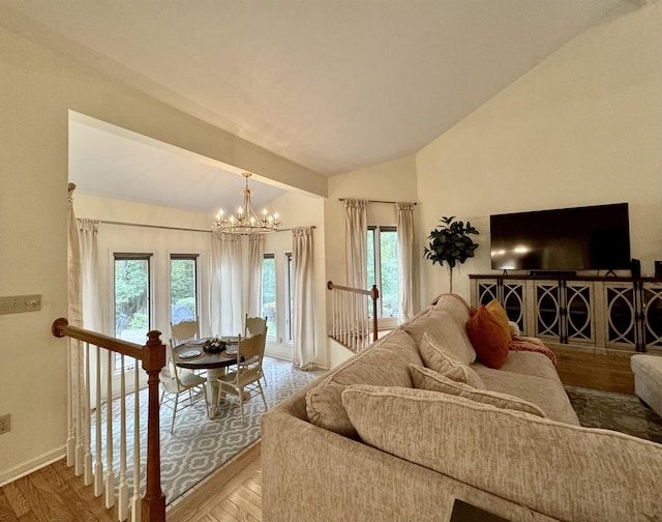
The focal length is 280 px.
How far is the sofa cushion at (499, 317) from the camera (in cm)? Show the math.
Edges: (489, 302), (513, 337)
True size ≈ 38.7 cm
Apparent size = √((513 − 489)² + (337 − 302)²) = 42 px
Distance = focal length × true size ÷ apparent size = 280 × 38.7 ÷ 42 = 258.0 cm
